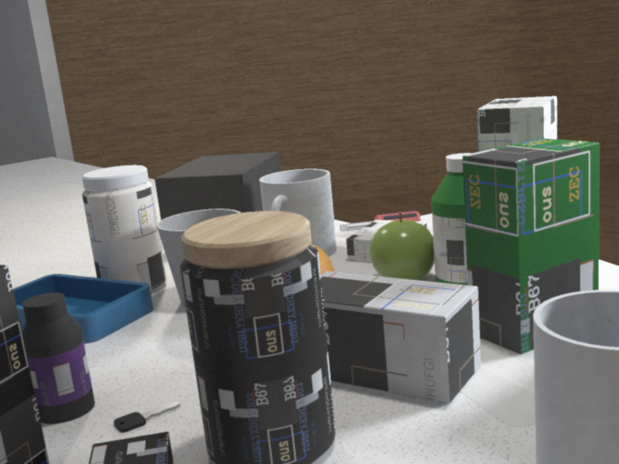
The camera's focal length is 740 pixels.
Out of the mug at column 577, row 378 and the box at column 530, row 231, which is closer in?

The mug.

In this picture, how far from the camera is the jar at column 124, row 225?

79.0 cm.

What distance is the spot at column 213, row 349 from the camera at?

43.8 cm.

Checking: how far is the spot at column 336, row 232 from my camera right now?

100.0 cm.

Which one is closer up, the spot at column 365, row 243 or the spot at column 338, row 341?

The spot at column 338, row 341.

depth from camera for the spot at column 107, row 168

83.1 cm.

